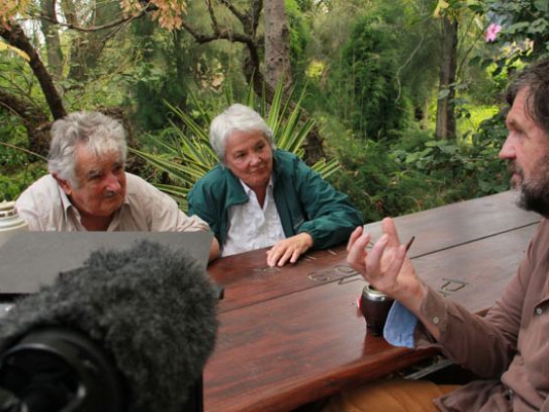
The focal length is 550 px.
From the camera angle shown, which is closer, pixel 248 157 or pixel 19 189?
pixel 248 157

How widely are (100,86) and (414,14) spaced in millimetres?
2986

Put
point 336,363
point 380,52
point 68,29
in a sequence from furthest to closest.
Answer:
point 380,52
point 68,29
point 336,363

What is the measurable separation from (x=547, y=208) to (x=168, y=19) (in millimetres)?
3166

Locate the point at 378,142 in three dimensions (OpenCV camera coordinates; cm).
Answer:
(108, -66, 565)

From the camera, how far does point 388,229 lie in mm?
1501

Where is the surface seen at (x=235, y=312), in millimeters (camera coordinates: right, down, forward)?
(-128, 345, 1784)

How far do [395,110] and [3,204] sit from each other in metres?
5.36

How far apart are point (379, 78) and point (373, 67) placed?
14 centimetres

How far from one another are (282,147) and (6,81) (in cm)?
235

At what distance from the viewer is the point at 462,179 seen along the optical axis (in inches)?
176

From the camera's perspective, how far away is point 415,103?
662 cm

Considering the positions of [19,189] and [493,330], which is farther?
[19,189]

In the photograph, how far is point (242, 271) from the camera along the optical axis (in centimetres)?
215

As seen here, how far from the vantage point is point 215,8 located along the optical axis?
5121 mm

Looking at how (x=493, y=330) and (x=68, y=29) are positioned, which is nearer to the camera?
(x=493, y=330)

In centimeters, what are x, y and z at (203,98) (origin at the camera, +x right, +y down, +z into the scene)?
(-72, -109, 557)

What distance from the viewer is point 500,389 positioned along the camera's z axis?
1515 millimetres

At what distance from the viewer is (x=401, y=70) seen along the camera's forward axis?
6030 mm

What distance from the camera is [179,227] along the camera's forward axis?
98.6 inches

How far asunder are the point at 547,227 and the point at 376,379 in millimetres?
660

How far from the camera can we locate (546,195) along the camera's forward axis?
1396 millimetres

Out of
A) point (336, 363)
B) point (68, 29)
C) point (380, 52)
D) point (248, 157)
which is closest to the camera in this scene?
point (336, 363)
